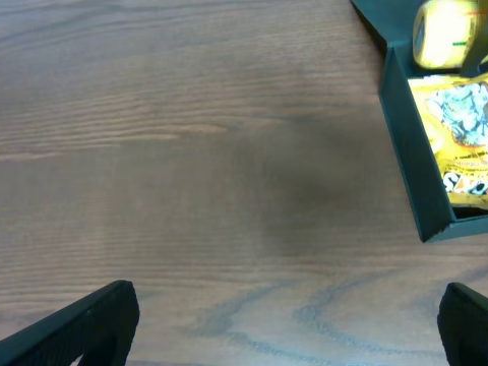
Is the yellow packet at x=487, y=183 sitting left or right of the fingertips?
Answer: right
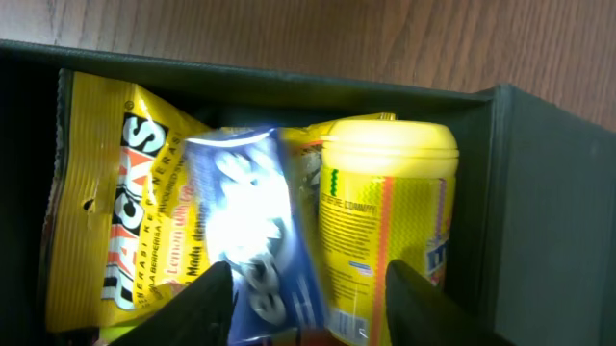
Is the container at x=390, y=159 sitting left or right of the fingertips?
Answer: right
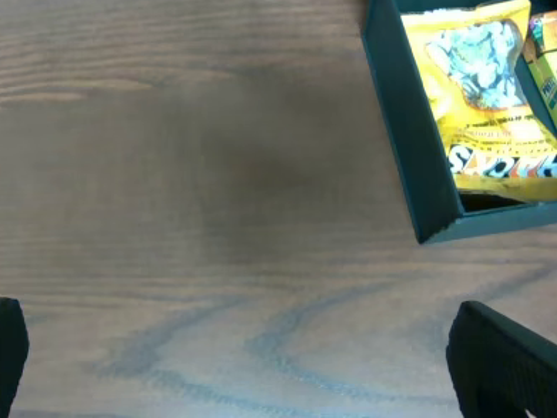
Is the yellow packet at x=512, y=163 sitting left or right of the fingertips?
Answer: right
